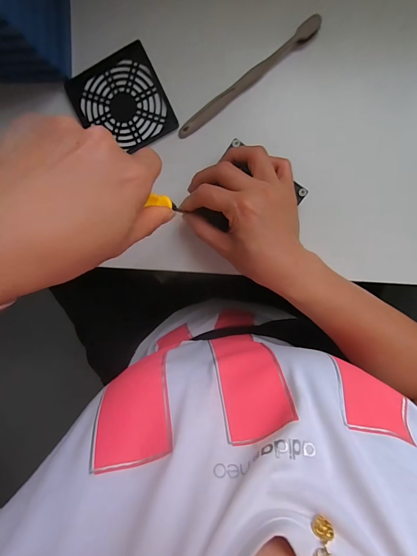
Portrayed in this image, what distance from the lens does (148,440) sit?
8.63 inches

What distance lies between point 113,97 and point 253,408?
34.9 cm

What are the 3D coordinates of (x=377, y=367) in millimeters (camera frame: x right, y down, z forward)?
(160, 85, 302)

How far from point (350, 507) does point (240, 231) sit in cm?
20.5

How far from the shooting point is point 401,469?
20.6 cm

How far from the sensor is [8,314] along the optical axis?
1391 millimetres

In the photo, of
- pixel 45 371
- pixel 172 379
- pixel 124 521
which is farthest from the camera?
pixel 45 371

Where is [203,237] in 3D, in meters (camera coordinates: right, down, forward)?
(-0.005, -0.040, 0.312)

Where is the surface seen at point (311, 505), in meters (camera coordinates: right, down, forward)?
(0.061, 0.134, 0.188)

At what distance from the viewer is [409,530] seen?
7.05 inches

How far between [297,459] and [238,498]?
0.045 m

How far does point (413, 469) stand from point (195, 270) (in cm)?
26.0

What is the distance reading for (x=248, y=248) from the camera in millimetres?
280

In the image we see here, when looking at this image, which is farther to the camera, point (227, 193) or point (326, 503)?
point (227, 193)

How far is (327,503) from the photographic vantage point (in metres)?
0.189

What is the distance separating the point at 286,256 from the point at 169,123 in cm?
19.9

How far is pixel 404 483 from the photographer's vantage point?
7.84 inches

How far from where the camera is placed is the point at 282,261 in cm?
28.4

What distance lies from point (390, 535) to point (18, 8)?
0.455 metres

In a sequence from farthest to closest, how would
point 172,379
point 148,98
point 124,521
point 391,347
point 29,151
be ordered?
point 148,98, point 391,347, point 172,379, point 124,521, point 29,151

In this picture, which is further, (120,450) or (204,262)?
(204,262)

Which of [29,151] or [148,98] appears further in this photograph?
[148,98]

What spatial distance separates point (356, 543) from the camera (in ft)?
0.572
